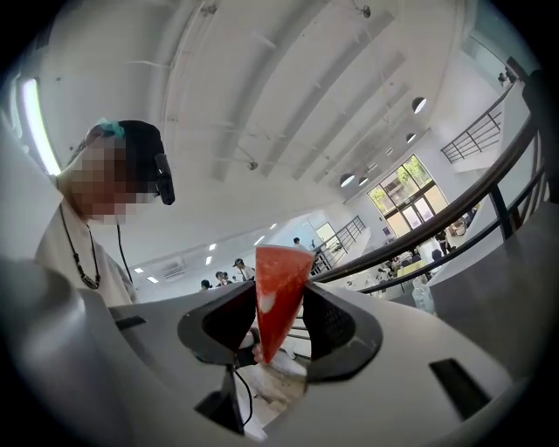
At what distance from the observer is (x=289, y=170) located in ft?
14.38

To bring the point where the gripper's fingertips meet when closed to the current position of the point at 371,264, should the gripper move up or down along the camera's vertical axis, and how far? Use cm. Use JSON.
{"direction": "down", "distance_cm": 20.9}

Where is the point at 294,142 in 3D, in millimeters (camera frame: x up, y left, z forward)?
(2115, -417, 3313)

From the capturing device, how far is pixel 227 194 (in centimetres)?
299.1

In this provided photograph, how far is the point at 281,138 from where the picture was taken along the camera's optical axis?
3.03 metres

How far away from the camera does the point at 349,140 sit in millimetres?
4074

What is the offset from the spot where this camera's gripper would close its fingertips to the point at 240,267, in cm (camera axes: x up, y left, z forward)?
(-101.1, 85.7, 266.9)

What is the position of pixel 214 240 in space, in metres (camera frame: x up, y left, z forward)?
(-0.392, 1.226, 2.325)

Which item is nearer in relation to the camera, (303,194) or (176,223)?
(176,223)

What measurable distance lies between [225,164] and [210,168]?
14.07 inches

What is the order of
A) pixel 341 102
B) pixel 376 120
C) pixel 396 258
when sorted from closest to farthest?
1. pixel 341 102
2. pixel 376 120
3. pixel 396 258

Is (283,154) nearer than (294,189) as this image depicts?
Yes

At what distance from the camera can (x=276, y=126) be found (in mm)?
2646

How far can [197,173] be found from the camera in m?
2.45

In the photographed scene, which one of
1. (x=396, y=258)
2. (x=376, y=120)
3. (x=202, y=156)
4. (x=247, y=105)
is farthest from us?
(x=396, y=258)

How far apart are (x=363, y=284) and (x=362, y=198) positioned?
4.43 m

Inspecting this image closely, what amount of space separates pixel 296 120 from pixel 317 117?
0.66m

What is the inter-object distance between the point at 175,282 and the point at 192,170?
19.519ft

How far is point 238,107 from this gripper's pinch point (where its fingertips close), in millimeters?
2686

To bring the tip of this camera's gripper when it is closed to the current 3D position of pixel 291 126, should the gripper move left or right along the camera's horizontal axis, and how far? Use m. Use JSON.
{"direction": "right", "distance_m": 0.291}

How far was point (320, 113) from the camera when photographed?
9.040 feet

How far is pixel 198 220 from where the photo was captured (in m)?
2.32

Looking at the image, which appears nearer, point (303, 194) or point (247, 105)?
point (247, 105)

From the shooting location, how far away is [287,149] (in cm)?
343.0

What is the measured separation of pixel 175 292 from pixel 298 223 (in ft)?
22.69

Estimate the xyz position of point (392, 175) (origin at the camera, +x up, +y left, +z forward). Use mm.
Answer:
(2183, -5618, 5211)

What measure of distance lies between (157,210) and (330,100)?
4.48 metres
